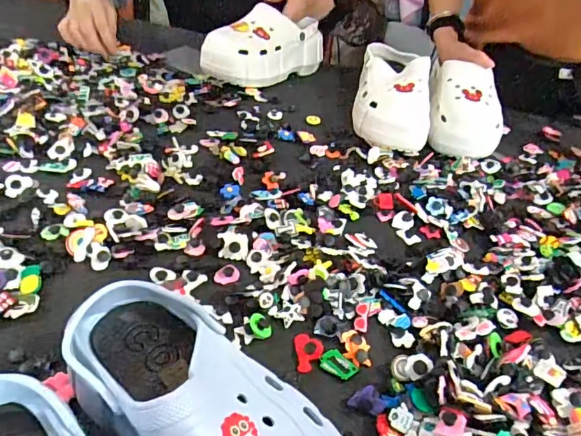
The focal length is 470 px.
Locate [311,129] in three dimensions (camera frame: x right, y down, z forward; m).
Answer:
(0.034, -0.141, 0.748)

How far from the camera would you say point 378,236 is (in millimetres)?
553

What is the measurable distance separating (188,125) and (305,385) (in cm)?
45.3

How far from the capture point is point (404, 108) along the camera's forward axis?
695mm

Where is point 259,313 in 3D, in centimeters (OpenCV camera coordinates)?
(-2.8, 8.8, 43.3)

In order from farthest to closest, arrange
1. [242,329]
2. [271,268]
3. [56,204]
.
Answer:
[56,204] > [271,268] > [242,329]

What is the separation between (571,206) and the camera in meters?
0.609

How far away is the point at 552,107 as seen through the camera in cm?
83.4

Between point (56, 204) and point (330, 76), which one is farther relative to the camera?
point (330, 76)

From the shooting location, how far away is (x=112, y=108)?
708 millimetres

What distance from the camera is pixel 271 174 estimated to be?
61.0 centimetres

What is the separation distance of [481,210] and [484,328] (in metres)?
0.209

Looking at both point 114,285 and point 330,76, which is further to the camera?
point 330,76

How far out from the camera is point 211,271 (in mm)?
486

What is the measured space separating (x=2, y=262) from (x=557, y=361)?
534 millimetres

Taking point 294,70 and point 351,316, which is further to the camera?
point 294,70

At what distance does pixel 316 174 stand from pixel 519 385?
14.04 inches

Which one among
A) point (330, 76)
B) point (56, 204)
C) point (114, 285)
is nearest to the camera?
point (114, 285)

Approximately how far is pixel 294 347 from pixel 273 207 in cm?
19.3

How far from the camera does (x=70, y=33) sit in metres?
0.803

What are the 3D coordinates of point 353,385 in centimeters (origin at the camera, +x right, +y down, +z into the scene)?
(5.4, 14.3, 39.8)

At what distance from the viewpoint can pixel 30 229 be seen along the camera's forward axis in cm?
52.7

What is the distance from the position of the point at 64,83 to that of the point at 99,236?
368mm
